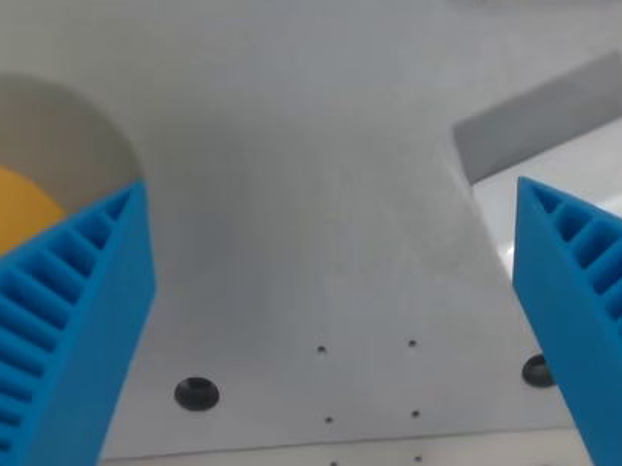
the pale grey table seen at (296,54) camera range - 30.7 cm
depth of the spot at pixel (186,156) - 32.6 cm
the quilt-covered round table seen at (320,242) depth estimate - can't see any quilt-covered round table
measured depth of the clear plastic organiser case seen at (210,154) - not in frame
